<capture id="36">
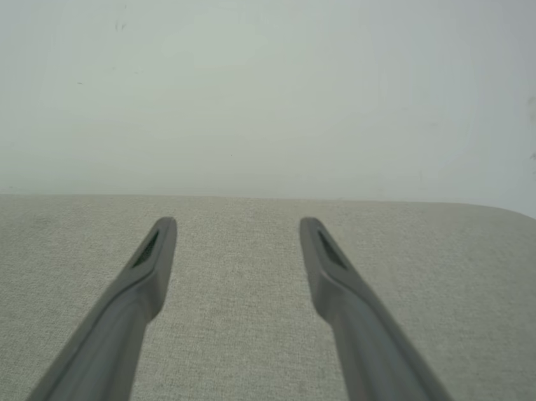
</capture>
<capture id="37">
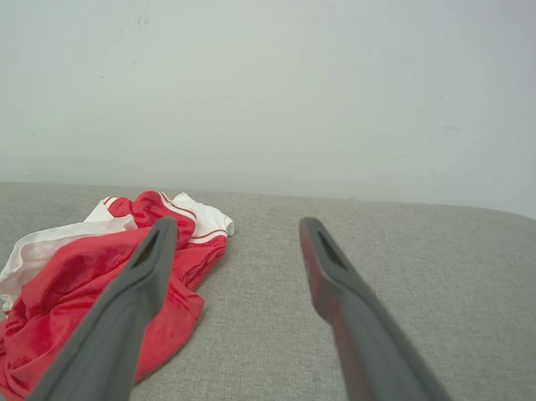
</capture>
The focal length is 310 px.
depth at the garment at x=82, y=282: 23.6 cm.
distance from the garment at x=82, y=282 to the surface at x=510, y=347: 36.1 cm.
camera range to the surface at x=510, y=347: 27.1 cm.
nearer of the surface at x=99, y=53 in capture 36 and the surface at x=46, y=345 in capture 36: The surface at x=46, y=345 in capture 36.
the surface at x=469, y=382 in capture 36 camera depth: 23.1 cm.
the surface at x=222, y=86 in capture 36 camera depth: 55.3 cm.
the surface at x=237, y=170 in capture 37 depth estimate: 64.9 cm.
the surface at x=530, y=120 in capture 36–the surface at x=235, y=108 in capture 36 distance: 51.1 cm.
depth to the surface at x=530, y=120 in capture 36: 56.7 cm.
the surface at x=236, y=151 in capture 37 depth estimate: 62.8 cm.
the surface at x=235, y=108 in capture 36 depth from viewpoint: 56.9 cm.
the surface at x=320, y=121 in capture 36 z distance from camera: 57.7 cm.
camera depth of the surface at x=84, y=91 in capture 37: 59.0 cm.
